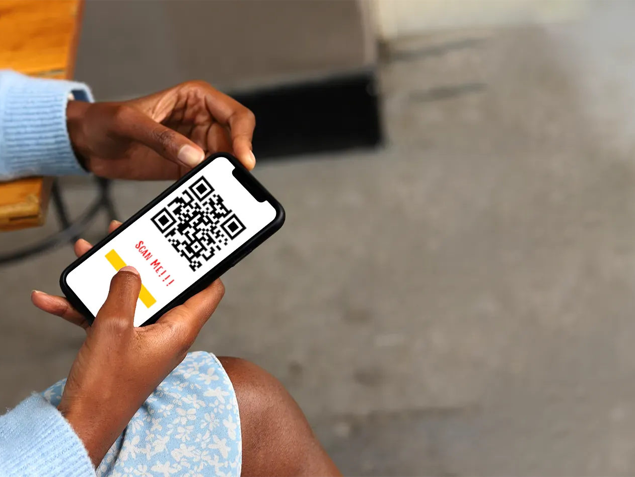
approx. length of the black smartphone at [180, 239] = 160 mm
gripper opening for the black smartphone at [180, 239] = 72 mm
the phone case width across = 72 mm
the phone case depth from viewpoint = 968 mm
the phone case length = 161 mm
